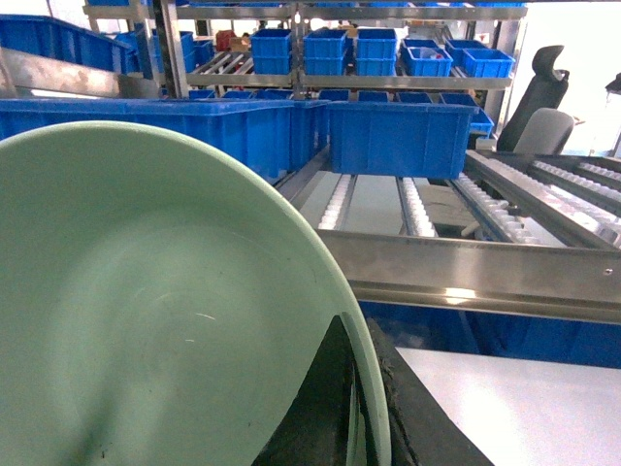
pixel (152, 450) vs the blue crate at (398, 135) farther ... blue crate at (398, 135)
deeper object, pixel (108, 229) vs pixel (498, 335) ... pixel (498, 335)
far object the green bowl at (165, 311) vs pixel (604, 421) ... pixel (604, 421)
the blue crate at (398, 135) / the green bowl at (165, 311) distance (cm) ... 85.9
